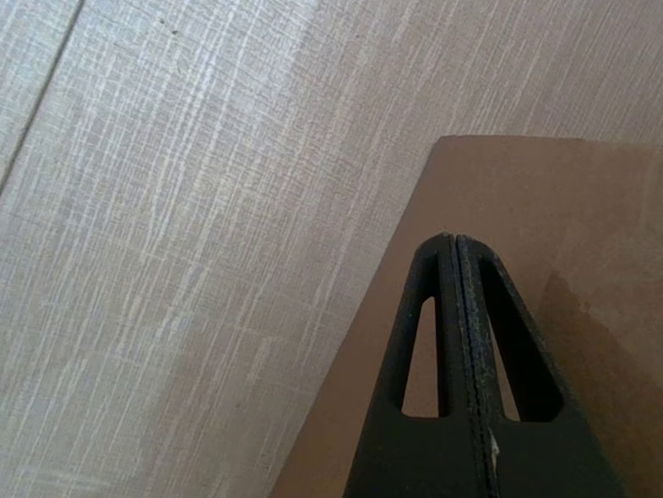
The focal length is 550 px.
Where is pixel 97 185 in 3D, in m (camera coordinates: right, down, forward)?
(-0.055, -0.015, 0.140)

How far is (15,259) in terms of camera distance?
13.7cm

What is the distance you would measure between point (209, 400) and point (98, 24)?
10.0 centimetres

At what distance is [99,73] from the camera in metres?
0.138

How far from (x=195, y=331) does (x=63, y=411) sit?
3.8cm

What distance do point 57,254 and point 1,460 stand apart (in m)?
0.056

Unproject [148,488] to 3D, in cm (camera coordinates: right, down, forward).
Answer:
(-5.2, 6.9, 16.2)

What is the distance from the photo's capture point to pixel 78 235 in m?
0.140

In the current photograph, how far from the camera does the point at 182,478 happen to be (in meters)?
0.165

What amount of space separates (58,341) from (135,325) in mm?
18

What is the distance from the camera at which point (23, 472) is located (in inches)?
5.92

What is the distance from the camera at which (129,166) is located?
144 millimetres

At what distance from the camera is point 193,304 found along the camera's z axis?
156 mm

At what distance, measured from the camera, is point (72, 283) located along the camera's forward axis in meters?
0.142

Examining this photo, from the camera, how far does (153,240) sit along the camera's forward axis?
0.148 m

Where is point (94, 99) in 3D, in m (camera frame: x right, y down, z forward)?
(-0.054, -0.034, 0.137)

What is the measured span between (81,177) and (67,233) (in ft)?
0.045
